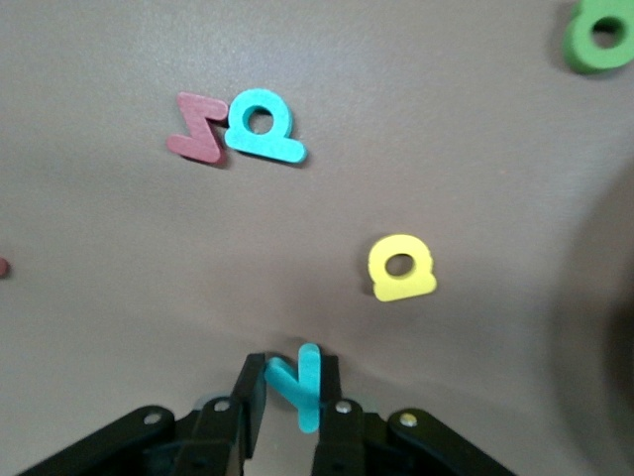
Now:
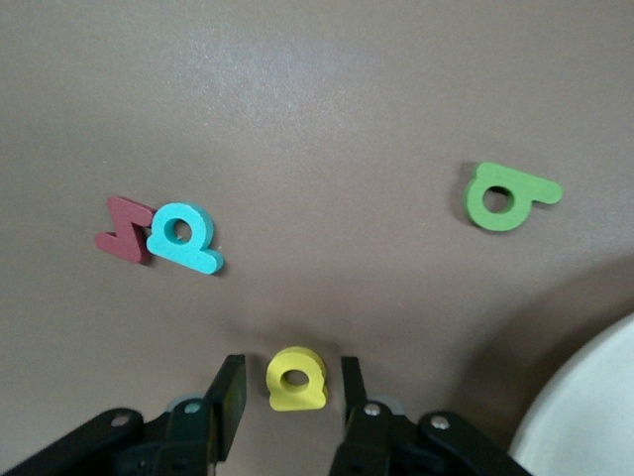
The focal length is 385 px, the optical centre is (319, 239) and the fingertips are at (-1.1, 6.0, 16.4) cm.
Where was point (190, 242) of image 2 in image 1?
[272, 129]
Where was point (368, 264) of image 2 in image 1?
[462, 133]
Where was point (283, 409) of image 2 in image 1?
[390, 299]
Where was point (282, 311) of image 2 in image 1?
[377, 198]
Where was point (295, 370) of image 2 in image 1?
[399, 254]
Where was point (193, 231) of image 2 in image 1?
[275, 117]
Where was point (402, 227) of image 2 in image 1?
[497, 87]
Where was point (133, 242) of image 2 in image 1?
[208, 139]
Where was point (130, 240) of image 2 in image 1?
[205, 138]
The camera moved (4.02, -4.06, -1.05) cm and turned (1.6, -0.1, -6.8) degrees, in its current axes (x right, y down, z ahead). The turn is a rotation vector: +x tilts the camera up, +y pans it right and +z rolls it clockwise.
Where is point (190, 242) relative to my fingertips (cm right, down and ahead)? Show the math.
In image 1: (272, 129)
Lens distortion: small
Corrected for the turn = (272, 129) rotated by (-1.6, 0.1, 6.8) degrees = (286, 136)
Disparity in y = 136 - 242 = -106 px
Pixels from centre = 136 - 239 = -103 px
Depth = (focal length * move down - pixels from centre * move ahead) / disparity = (385 * (-4.06) - (-103) * (-1.05)) / (-106) = (-1563.1 - 108.15) / (-106) = -1671.25 / (-106) = 15.8 cm
Right of the camera = (x - centre x) * depth / focal length = (190 - 319) * 15.8 / 385 = -5.3 cm
Down from the camera = (y - centre y) * depth / focal length = (242 - 239) * 15.8 / 385 = 0.1 cm
From the fingertips = (right, down, depth) - fingertips = (-5.3, 0.1, 15.8) - (-1.1, 6.0, 16.4) = (-4.2, -5.9, -0.6) cm
Is that point where the fingertips would close? no
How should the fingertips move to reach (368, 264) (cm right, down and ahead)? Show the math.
In image 1: (462, 133)
Lens distortion: small
Corrected for the turn = (462, 133) rotated by (-1.6, 0.1, 6.8) degrees = (473, 162)
Disparity in x = 473 - 368 = 105 px
Pixels from centre = 473 - 319 = 154 px
Depth = (focal length * move right - pixels from centre * move ahead) / disparity = (385 * 4.02 - 154 * (-1.05)) / 105 = (1547.7 - (-161.7)) / 105 = 1709.4 / 105 = 16.3 cm
Right of the camera = (x - centre x) * depth / focal length = (368 - 319) * 16.3 / 385 = 2.1 cm
Down from the camera = (y - centre y) * depth / focal length = (264 - 239) * 16.3 / 385 = 1.1 cm
From the fingertips = (right, down, depth) - fingertips = (2.1, 1.1, 16.3) - (-1.1, 6.0, 16.4) = (3.2, -4.9, -0.1) cm
Is that point where the fingertips would close? no
